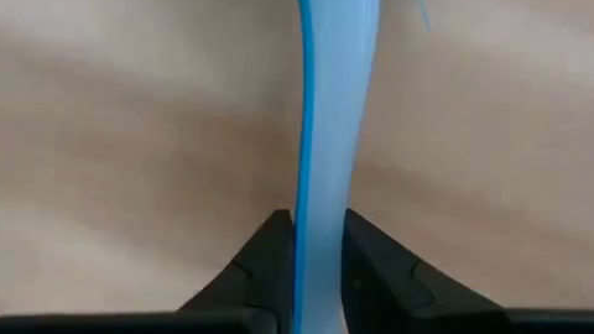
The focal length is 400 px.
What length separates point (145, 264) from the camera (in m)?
0.12

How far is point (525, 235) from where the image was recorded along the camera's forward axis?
4.28 inches

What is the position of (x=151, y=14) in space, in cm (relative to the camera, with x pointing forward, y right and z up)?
(10.1, -3.8, 4.0)

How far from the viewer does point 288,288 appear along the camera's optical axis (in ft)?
0.25

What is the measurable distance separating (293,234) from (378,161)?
0.03 metres

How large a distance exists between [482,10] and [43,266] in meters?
0.14

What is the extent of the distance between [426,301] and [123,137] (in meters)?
0.09

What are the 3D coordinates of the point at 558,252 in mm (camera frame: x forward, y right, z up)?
(110, 69, -23)

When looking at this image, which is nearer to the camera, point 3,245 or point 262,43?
point 262,43

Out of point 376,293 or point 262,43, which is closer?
point 376,293

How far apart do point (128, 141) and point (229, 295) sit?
0.217 feet

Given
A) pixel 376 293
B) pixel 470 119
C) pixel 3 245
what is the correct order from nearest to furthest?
1. pixel 376 293
2. pixel 470 119
3. pixel 3 245

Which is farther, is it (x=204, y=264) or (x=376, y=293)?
(x=204, y=264)

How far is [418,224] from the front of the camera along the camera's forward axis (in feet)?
0.36

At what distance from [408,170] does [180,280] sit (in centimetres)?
7.5

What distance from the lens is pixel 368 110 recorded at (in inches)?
3.98

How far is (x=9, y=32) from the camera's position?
104 millimetres

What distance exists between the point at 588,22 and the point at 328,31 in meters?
0.06

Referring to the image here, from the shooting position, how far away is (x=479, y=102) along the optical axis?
0.10 meters

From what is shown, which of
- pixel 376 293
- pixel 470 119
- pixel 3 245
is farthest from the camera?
pixel 3 245

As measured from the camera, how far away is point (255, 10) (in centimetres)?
10.0

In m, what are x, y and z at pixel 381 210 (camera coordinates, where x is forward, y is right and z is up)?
(0.109, 0.023, -0.012)

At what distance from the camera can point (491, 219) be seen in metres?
0.11
